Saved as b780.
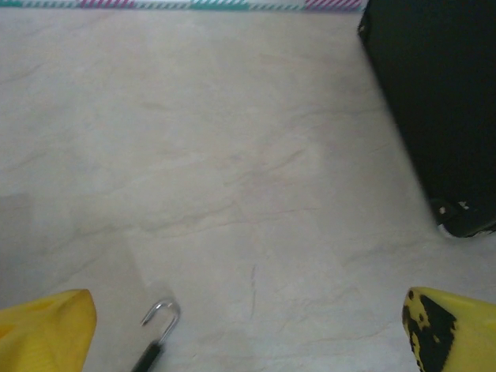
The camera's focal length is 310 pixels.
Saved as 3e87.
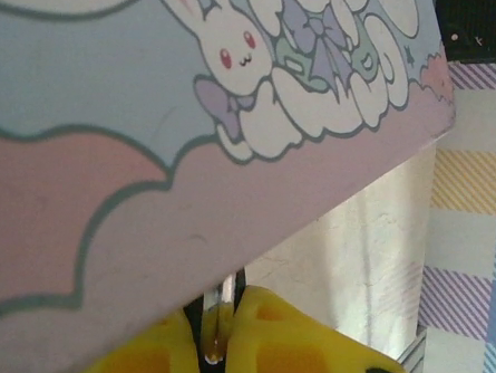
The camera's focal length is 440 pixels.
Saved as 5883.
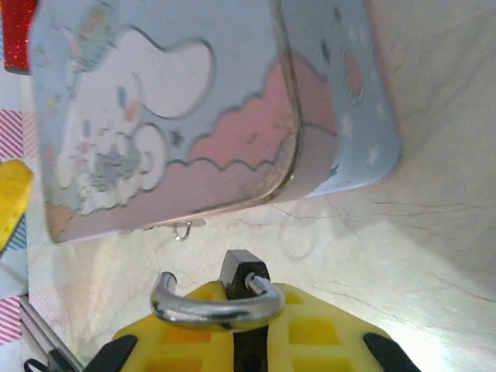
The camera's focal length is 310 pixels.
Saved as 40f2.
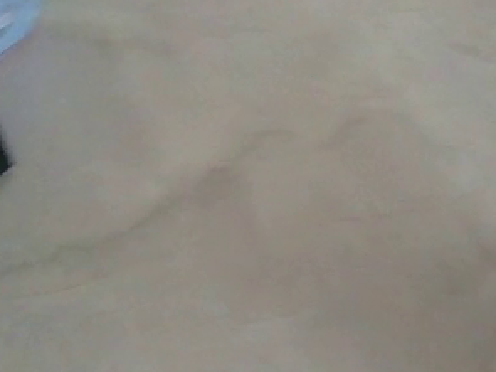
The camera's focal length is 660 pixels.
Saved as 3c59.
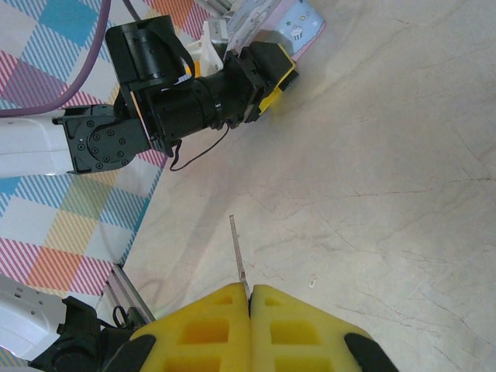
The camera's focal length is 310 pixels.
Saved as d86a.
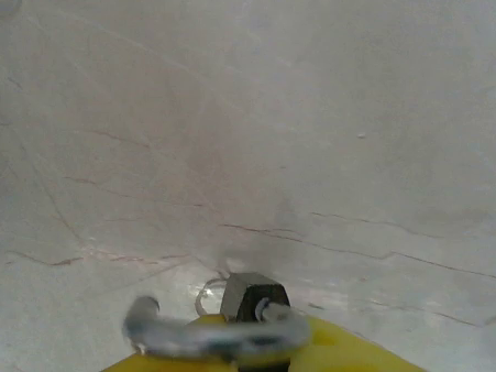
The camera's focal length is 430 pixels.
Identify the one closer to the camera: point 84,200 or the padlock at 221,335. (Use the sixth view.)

The padlock at 221,335.

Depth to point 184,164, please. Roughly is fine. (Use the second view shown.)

6 cm.

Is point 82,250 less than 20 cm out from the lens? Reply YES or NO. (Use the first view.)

NO.

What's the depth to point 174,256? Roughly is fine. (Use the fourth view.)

30 cm.

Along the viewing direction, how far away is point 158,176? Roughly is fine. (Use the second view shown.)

6 cm.

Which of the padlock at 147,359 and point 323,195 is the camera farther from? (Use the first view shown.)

Point 323,195.

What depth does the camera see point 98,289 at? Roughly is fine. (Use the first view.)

27 cm.

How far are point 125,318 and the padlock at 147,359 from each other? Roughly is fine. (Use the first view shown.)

4 cm.

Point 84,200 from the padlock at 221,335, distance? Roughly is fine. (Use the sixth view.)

8 cm.

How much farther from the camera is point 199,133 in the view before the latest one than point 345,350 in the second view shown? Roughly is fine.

55 cm.

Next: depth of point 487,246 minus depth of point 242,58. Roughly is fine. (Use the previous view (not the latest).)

-18 cm.

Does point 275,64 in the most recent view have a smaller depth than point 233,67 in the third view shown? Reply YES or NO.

NO.

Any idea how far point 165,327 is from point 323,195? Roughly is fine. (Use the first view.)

19 cm.

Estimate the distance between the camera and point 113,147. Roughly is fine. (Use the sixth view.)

13 cm.

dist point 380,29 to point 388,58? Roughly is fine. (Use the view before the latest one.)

5 cm.

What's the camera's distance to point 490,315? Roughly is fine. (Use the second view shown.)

64 cm.

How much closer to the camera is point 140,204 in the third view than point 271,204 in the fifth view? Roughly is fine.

27 cm.

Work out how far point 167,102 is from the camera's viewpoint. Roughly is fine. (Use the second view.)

6 cm.

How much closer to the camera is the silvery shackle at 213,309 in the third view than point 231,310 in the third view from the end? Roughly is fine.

24 cm.

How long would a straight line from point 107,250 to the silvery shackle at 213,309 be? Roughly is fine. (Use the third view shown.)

26 cm.

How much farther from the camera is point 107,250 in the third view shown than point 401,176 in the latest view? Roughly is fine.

18 cm.

